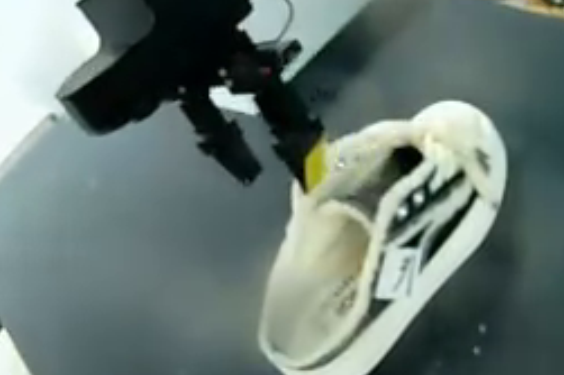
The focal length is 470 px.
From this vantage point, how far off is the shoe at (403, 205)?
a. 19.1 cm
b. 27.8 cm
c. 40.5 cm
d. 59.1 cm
b
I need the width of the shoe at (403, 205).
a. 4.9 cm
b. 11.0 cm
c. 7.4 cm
b
